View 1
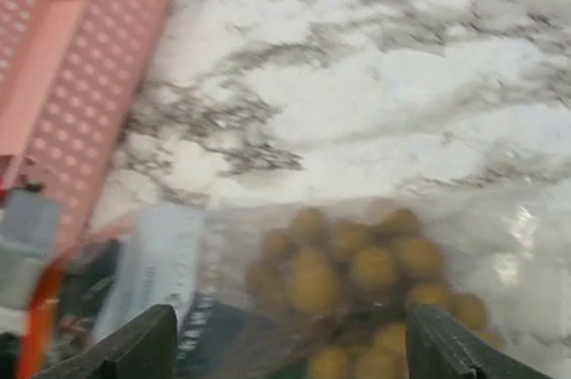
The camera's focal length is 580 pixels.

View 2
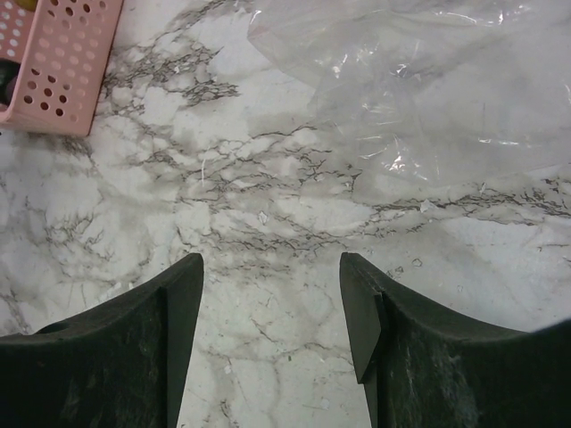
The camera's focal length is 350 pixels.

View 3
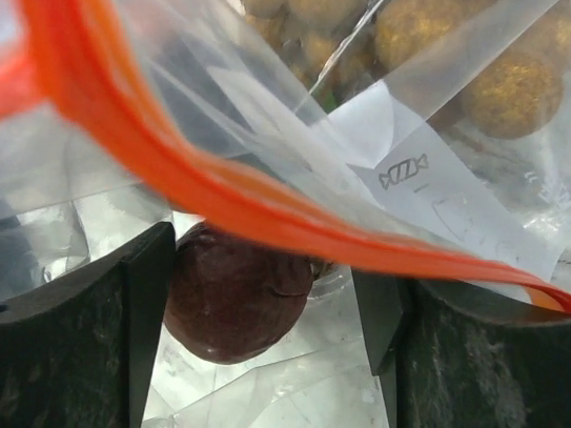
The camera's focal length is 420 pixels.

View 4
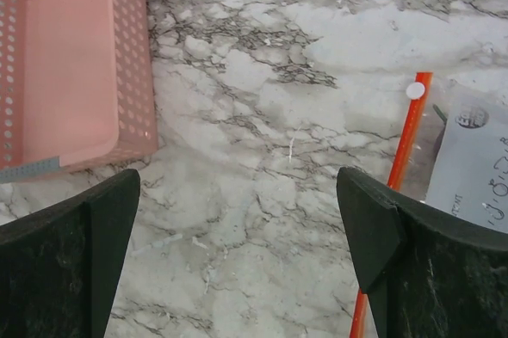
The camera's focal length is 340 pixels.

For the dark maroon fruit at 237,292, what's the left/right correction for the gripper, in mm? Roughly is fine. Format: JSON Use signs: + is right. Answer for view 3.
{"right_mm": -7}
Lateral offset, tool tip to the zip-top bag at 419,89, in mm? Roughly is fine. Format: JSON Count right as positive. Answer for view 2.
{"right_mm": 100}
